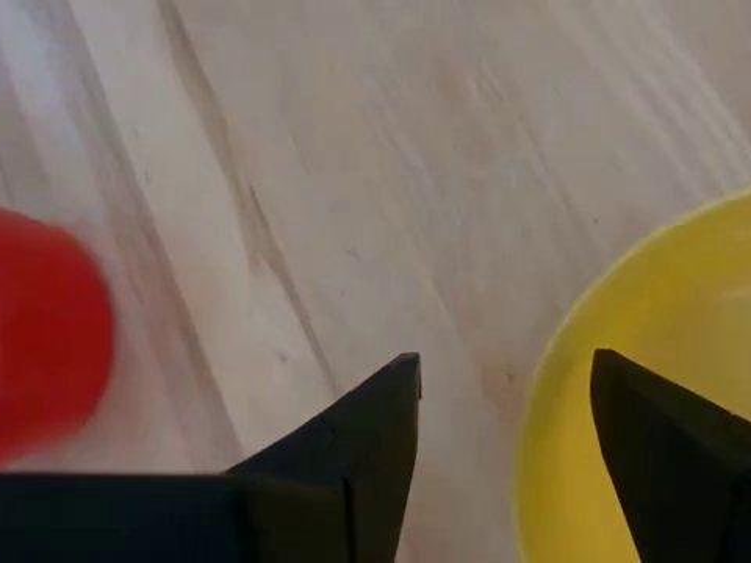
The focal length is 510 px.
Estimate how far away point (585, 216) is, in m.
0.140
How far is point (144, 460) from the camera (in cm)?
19.6
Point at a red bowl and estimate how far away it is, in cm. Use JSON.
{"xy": [21, 330], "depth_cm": 16.4}
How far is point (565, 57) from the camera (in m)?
0.142
